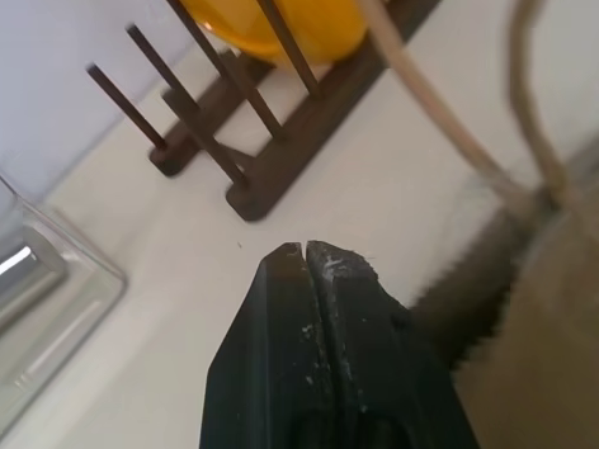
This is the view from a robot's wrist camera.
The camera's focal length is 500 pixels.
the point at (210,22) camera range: 13.1 inches
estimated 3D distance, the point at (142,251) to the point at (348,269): 11.0 inches
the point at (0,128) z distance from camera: 15.5 inches
